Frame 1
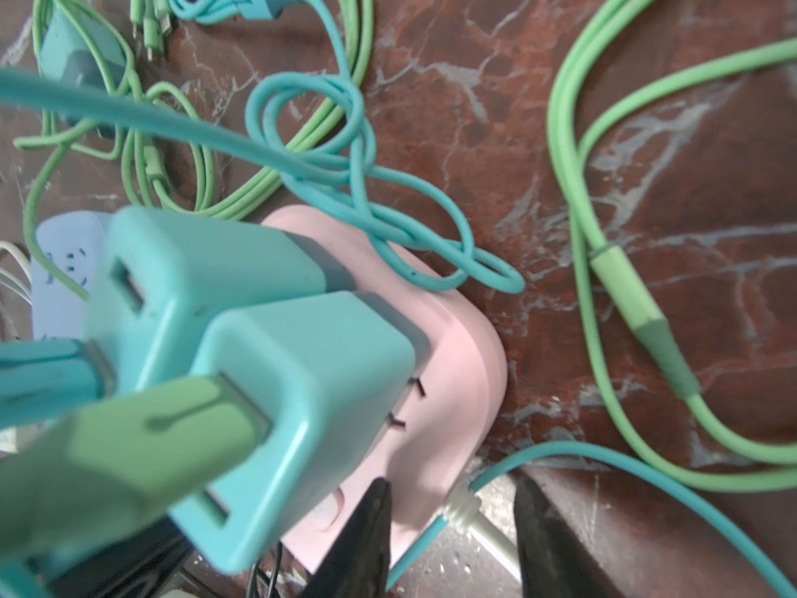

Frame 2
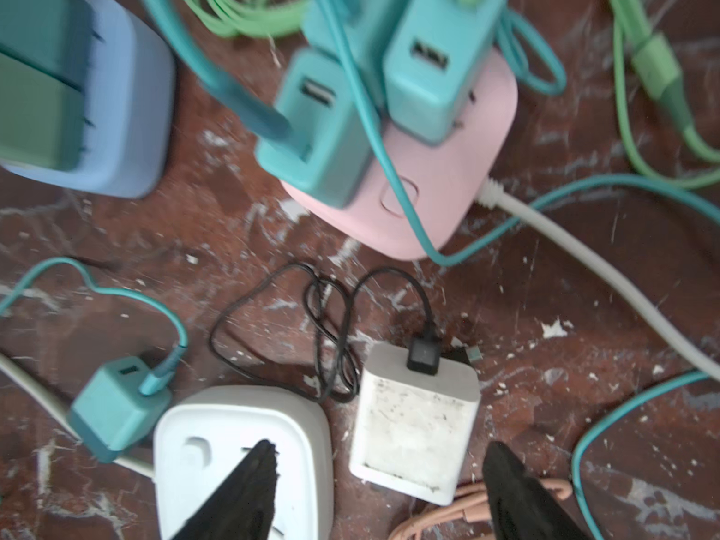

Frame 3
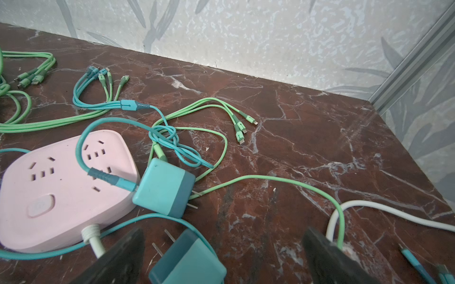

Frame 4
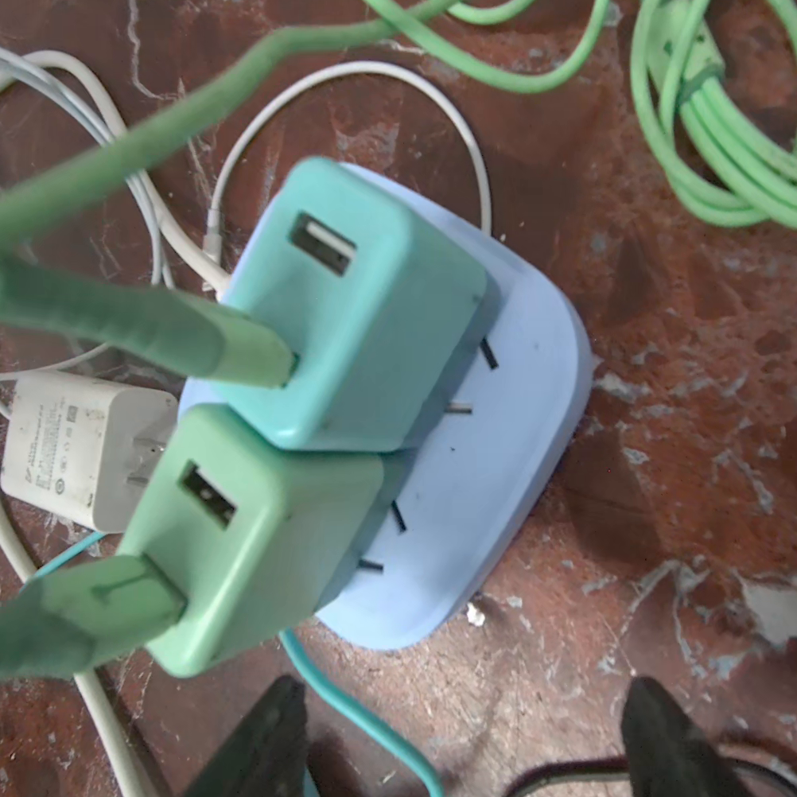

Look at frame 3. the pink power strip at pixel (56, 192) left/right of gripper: left
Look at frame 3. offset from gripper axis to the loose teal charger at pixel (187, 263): left by 2.5cm, then down by 4.3cm
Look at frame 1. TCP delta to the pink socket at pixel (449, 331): right by 0.1cm, then up by 3.9cm, then forward by 1.6cm
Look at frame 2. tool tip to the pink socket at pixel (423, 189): 10.3cm
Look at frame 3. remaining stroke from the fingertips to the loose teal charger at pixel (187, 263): 0.9cm
